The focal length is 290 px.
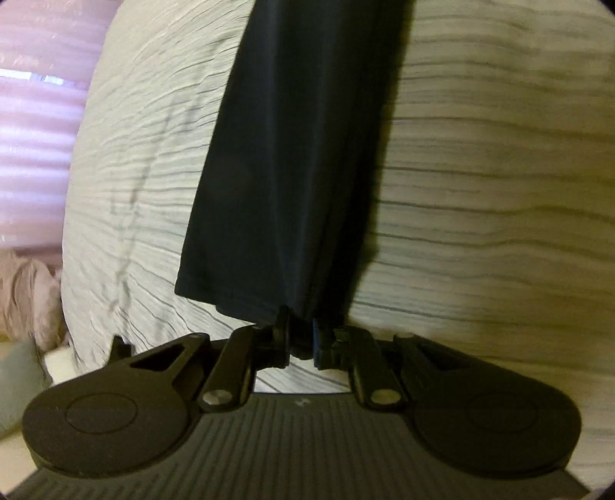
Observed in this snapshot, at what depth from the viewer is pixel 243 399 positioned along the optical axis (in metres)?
0.06

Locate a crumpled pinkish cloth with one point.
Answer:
(27,296)

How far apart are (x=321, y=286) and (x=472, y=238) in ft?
0.23

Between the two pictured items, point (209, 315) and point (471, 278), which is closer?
point (471, 278)

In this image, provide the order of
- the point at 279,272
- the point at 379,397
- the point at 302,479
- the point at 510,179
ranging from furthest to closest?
the point at 279,272 > the point at 510,179 > the point at 379,397 > the point at 302,479

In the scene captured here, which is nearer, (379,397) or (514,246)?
(379,397)

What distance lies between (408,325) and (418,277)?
0.02 m

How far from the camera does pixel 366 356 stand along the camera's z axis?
8.2 centimetres

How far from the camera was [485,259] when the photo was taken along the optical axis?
94 millimetres

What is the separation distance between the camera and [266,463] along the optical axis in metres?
0.04

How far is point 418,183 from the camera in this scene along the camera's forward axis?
0.11 m

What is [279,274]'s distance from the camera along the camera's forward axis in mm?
147

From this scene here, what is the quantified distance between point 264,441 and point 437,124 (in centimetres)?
12.4

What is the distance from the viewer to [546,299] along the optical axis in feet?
0.26

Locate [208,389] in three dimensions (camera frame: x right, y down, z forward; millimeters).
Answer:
(-24, 35, 64)

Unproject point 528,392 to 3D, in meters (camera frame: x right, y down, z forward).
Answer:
(0.059, 0.038, 0.050)

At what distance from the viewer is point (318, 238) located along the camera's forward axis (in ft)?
0.44

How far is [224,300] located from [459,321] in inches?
5.09
